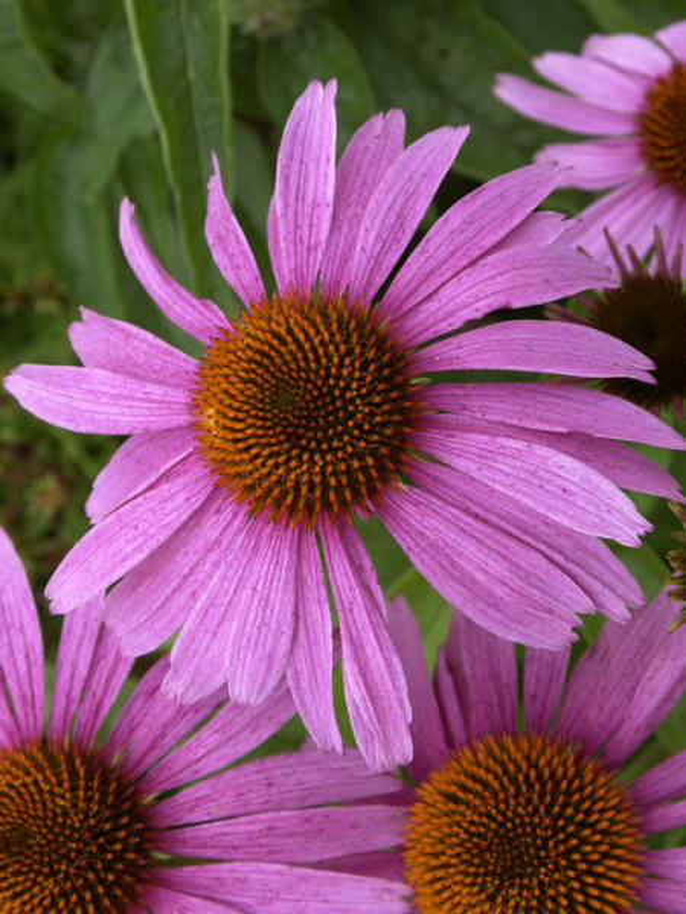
[request] Is the gap between the camera and the point at column 288, row 518 smaller than 9.8 cm? (Y/N)
[reply] N
[request] Depth check: which is nearer the camera, the pink drooping petal at column 366, row 654 or the point at column 599, row 218?
[reply] Should be the pink drooping petal at column 366, row 654.
[request] At what distance from the camera does the flower disc florets at column 307, row 407 appear (cm)?
[reply] Roughly 21.6 cm from the viewpoint.
